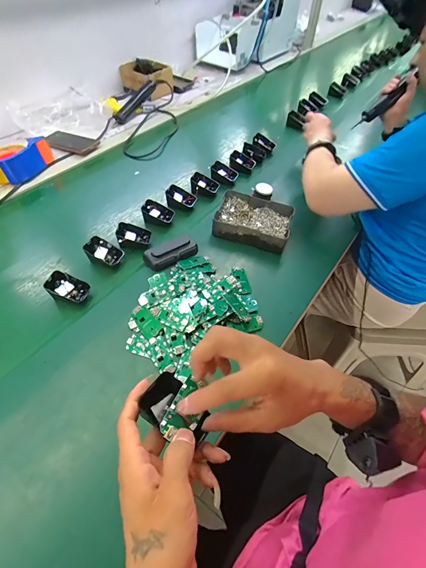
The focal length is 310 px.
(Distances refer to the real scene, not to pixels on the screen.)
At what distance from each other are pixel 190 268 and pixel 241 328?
155 millimetres

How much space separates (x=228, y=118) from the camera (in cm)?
123.2

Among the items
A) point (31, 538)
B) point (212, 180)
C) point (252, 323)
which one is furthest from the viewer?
point (212, 180)

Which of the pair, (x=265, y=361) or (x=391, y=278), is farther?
(x=391, y=278)

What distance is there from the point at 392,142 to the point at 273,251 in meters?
0.291

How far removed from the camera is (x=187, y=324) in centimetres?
50.7

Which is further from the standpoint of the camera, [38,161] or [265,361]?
[38,161]

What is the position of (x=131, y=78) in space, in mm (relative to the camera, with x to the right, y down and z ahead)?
(-295, -750, 1124)

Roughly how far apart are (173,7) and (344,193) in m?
1.145

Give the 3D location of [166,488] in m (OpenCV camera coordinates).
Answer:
(-0.034, 0.150, 0.226)

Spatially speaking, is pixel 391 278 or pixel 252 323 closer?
pixel 252 323

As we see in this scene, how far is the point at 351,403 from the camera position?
30.8 cm

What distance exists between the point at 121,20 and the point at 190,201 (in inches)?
39.17

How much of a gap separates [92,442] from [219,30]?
1.567m

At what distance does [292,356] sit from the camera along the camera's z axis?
312 millimetres

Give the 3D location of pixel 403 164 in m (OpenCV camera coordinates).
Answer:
(0.345, -0.217, 0.561)

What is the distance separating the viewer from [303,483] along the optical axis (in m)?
0.526

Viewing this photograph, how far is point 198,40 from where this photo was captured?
1354mm

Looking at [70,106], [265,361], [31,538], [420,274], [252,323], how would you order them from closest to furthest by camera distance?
[265,361] < [31,538] < [252,323] < [420,274] < [70,106]

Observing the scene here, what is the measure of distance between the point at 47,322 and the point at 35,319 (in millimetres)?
25

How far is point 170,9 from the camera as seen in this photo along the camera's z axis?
120.6cm

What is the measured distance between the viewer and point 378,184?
593 mm

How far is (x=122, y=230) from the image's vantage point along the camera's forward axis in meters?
0.627
